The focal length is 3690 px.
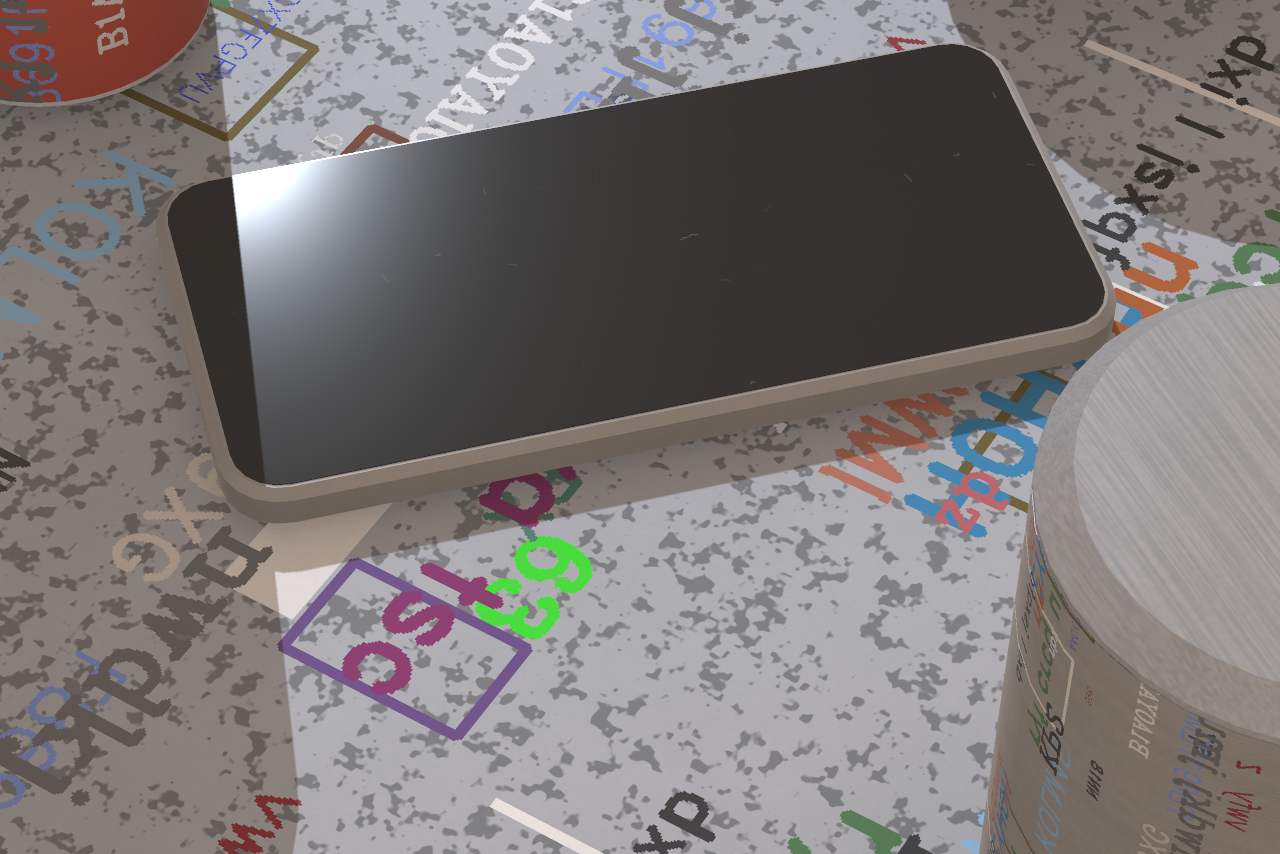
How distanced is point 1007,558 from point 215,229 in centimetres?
13.5

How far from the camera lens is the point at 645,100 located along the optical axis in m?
0.599

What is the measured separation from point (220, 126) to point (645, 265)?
80 millimetres

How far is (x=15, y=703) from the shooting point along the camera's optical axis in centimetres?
52.9

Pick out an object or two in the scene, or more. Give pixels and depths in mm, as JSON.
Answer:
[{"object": "phone", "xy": [624, 280], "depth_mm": 573}]

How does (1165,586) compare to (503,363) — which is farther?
(503,363)

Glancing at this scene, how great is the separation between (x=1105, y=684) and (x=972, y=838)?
0.412 ft

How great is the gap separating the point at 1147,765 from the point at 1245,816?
12 mm

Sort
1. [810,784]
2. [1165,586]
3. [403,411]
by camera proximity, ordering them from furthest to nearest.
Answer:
[403,411] → [810,784] → [1165,586]

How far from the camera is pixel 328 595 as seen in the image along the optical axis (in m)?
0.542

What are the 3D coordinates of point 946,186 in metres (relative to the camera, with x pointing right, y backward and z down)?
(0.049, -0.587, -0.038)

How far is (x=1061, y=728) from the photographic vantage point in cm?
40.7

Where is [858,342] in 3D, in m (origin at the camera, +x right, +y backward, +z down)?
(0.033, -0.565, -0.013)

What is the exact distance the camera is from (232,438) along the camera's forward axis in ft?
1.807

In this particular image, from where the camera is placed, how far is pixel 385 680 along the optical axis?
532mm

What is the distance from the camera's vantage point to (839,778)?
0.522 meters

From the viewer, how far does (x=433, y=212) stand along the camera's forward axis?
22.90 inches

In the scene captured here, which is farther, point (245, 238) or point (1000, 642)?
point (245, 238)
